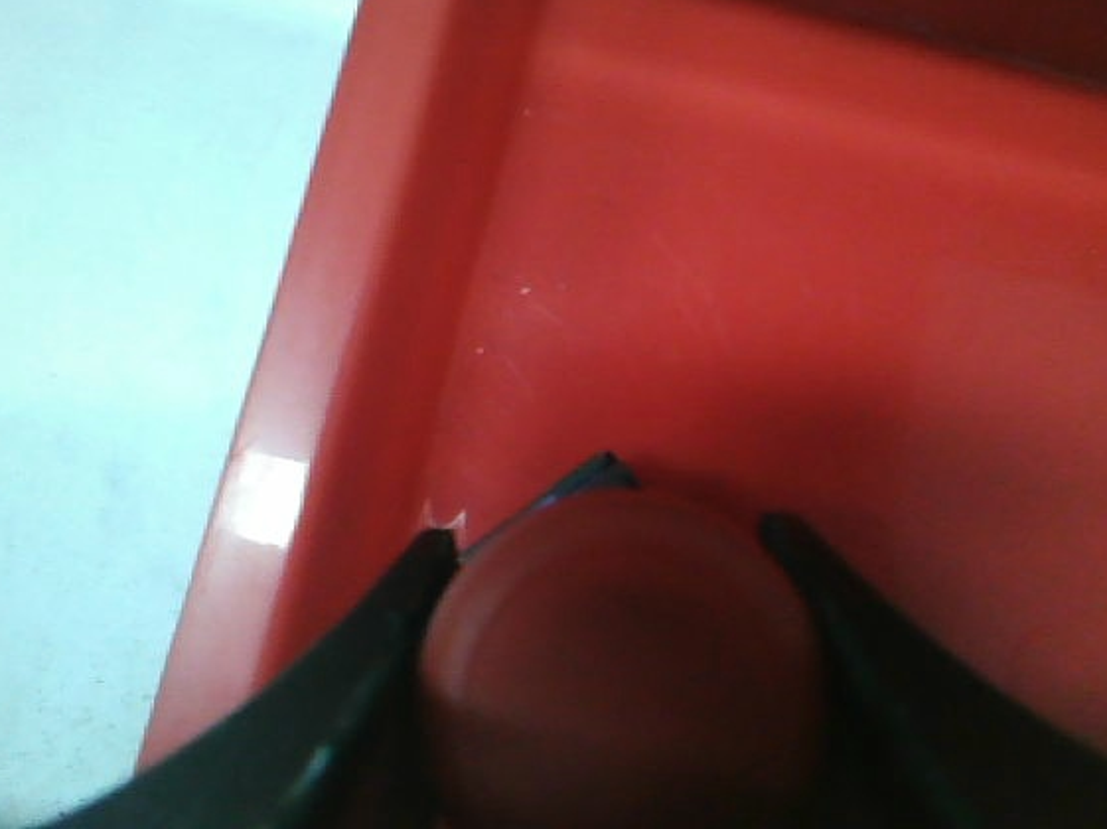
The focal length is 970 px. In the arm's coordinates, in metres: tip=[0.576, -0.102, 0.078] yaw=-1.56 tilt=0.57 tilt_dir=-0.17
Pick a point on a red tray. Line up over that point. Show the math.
Red tray: at (699, 186)
Spot straight below the gripper: (628, 599)
Gap right in the image ≈ 0.019 m
Gap up in the image ≈ 0.068 m
Image right, in the arm's axes = (cos(yaw), sin(yaw)) = (cos(-1.56), sin(-1.56)) = (0.011, -1.000)
Image up, in the arm's axes = (-sin(yaw), cos(yaw)) = (1.000, 0.011)
Move = gap right · image right + gap up · image up = 0.019 · (0.011, -1.000) + 0.068 · (1.000, 0.011) = (0.068, -0.018) m
Goal = tip + move = (0.576, -0.102) + (0.068, -0.018) = (0.644, -0.120) m
Length of the move = √(0.068² + (-0.018)²) = 0.070 m
Lined up before moving (within 0.02 m)? 0.070 ≥ 0.02, so no
